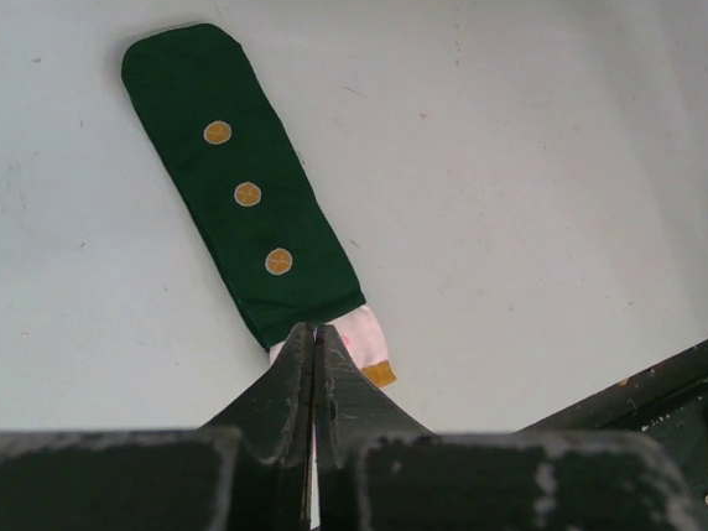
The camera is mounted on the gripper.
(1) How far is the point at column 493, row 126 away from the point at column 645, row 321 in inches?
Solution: 8.2 inches
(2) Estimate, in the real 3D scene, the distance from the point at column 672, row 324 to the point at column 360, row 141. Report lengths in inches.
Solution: 12.4 inches
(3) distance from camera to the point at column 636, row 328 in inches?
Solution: 17.9 inches
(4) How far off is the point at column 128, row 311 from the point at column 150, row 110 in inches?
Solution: 5.0 inches
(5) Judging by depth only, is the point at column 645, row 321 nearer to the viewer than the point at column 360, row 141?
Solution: no
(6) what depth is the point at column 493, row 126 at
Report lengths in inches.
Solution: 16.9 inches
